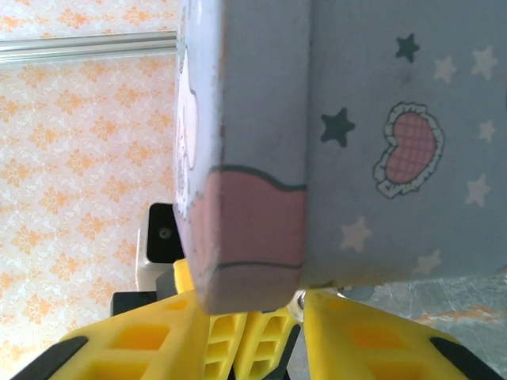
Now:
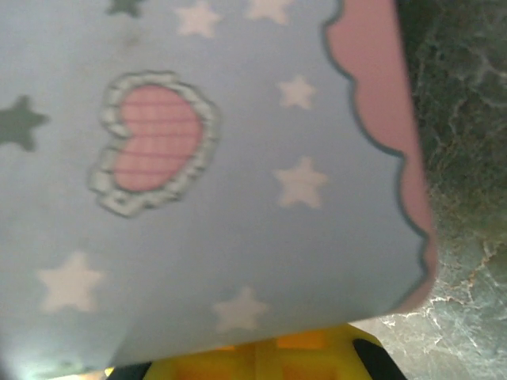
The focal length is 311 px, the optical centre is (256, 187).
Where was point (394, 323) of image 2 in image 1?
hidden
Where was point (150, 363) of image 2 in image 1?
on the gripper
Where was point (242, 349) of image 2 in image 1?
on the gripper
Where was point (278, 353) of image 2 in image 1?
on the gripper
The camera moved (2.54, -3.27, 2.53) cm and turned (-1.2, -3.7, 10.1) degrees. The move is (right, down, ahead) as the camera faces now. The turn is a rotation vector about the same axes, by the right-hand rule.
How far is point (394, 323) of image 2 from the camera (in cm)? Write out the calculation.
Same point in image 1: hidden, so can't triangulate
Depth by eye ~ 13.4 cm
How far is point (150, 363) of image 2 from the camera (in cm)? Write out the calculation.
Same point in image 1: it moves with the camera, so can't triangulate
Depth by eye ~ 5.7 cm
